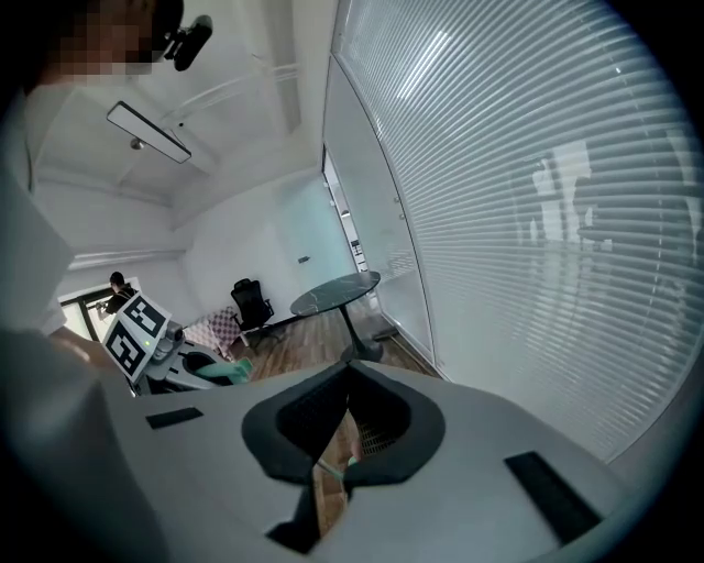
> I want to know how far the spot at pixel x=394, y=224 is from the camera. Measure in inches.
around 39.3 in
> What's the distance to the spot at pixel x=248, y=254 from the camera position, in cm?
around 248.1 cm
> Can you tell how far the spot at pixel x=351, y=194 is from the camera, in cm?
around 157.5 cm
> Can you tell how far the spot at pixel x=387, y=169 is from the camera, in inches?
around 32.2 in
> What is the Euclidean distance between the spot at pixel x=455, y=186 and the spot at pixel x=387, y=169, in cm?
around 45.3 cm
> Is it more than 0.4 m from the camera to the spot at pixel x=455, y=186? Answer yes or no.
yes
